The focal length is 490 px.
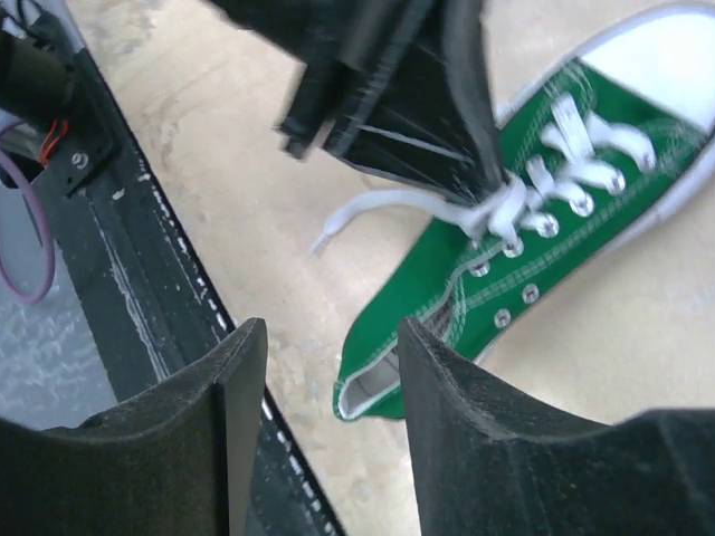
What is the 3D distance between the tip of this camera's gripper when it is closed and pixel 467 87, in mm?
101

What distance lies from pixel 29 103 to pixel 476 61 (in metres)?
0.395

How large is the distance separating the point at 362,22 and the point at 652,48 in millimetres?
157

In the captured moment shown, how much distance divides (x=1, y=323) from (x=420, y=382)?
0.462 meters

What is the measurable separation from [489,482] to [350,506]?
0.255 m

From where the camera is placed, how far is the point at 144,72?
1.361ft

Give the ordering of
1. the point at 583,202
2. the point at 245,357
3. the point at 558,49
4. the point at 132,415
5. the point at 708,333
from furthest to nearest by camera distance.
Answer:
the point at 558,49 → the point at 708,333 → the point at 583,202 → the point at 245,357 → the point at 132,415

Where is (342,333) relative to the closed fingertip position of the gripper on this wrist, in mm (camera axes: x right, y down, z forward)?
(-2, 24, 158)

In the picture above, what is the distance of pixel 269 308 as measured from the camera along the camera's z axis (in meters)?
0.330

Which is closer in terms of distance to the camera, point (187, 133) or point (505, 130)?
point (505, 130)

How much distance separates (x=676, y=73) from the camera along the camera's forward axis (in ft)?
0.727

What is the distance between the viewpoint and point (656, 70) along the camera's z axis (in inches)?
8.88

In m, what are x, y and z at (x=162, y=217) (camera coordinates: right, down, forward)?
(-0.154, -0.040, 0.377)

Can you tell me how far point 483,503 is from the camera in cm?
6.5

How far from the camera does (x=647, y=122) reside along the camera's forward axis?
22.3 centimetres

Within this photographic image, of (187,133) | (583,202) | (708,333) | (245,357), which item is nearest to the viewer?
(245,357)

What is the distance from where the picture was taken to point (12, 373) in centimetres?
40.6

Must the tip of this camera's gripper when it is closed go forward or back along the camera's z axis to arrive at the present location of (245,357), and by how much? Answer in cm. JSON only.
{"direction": "back", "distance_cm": 4.0}

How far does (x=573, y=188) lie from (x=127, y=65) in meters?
0.392

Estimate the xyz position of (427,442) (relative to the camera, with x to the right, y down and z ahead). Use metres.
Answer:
(0.015, 0.037, 0.102)

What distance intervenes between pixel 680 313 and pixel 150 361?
0.335 metres

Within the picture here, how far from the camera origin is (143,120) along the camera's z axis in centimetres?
40.6

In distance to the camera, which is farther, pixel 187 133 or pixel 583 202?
pixel 187 133

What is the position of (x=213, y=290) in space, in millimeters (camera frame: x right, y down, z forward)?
(-105, 17, 349)

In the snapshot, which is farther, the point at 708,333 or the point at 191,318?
the point at 191,318

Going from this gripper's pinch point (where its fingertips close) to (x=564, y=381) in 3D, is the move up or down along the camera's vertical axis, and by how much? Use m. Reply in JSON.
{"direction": "down", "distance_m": 0.042}

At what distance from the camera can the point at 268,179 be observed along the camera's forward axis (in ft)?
1.139
